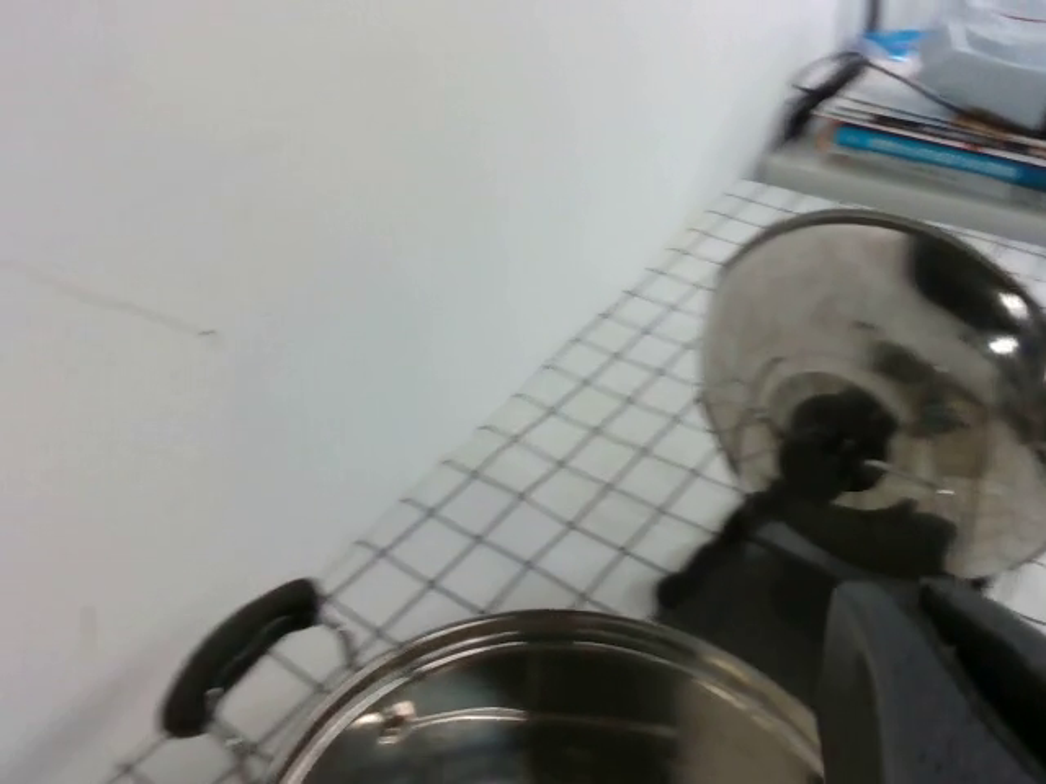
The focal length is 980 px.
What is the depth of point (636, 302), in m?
0.92
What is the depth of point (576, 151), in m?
0.75
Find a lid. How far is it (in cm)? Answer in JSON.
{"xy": [862, 322], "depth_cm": 47.4}
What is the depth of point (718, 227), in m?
1.01
